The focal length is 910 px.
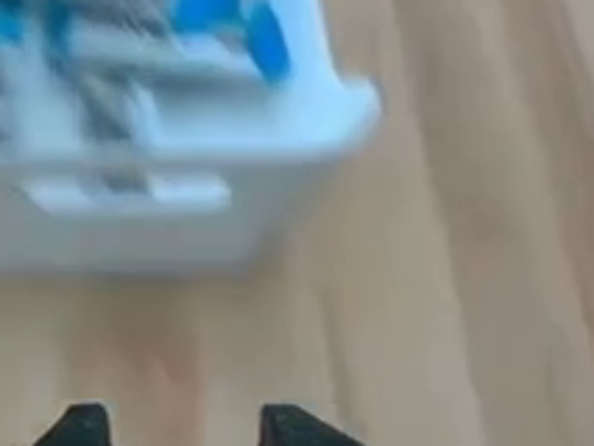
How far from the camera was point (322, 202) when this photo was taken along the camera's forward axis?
1.076 ft

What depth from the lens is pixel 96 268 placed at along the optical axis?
0.950ft

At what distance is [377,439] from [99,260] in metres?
0.10

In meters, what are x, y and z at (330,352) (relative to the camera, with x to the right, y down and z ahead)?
(0.010, 0.042, 0.300)

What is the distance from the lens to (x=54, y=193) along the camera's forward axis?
0.24m

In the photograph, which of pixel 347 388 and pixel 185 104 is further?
pixel 185 104

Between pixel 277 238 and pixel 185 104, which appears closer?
pixel 277 238

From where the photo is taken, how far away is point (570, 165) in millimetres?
361

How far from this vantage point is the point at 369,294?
12.38 inches

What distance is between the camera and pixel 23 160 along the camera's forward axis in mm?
218

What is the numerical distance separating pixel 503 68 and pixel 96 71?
0.527 feet

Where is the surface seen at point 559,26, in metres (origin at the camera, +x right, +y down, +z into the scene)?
(0.101, -0.078, 0.396)

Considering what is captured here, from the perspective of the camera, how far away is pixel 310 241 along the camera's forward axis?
319 mm

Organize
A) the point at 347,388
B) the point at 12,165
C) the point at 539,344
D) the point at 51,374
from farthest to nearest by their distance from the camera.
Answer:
the point at 539,344
the point at 347,388
the point at 51,374
the point at 12,165

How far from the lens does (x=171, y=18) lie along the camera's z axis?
1.061 feet

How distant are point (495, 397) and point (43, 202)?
0.16 metres

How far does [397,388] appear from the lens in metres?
0.30

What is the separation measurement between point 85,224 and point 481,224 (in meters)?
0.15

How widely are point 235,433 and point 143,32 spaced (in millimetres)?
143

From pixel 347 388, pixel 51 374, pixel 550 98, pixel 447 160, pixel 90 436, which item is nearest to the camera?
pixel 90 436

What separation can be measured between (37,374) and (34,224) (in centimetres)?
5.2

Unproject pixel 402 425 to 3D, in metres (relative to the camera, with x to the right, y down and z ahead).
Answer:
(0.032, 0.064, 0.294)
